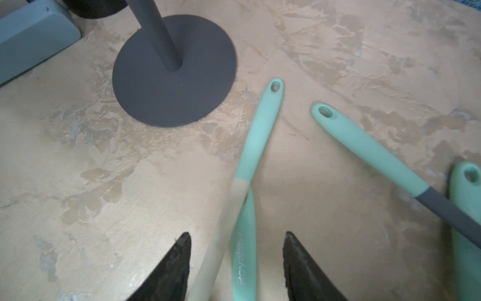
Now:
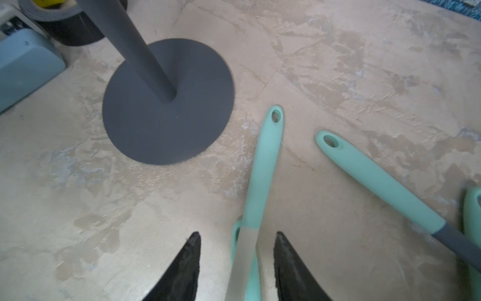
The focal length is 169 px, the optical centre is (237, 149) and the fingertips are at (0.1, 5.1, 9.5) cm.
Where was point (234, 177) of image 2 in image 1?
[231, 141]
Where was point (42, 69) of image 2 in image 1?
[59, 36]
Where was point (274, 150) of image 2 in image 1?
[272, 118]
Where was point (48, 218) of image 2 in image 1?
[58, 169]
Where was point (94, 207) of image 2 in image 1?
[100, 162]
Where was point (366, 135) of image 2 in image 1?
[360, 109]
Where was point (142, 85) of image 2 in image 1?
[151, 55]
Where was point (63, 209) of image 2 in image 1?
[71, 162]
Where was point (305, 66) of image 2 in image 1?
[305, 45]
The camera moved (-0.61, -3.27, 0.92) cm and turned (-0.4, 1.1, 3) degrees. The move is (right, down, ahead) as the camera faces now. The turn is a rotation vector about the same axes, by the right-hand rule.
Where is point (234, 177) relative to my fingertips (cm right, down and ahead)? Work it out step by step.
Same point in image 1: (231, 141)
Lens distortion: small, but non-square pixels can throw off triangulation
Estimated depth: about 16.1 cm
Right of the camera: about -0.3 cm
Down from the camera: about 2.5 cm
Offset = (right, down, depth) - fingertips = (-0.3, 2.5, 16.1) - (0.1, 5.1, 9.5) = (-0.4, -2.6, 6.6) cm
Between the fingers? no
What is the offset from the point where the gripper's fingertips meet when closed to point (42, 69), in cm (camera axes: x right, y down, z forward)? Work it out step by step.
Same point in image 1: (59, 36)
Lens distortion: small, but non-square pixels can throw off triangulation
Estimated depth: about 18.5 cm
Right of the camera: about -21.5 cm
Down from the camera: about -8.1 cm
Offset = (right, down, depth) - fingertips = (-21.5, -8.1, 18.5) - (0.1, 5.1, 9.5) = (-21.6, -13.2, 9.0) cm
Between the fingers? no
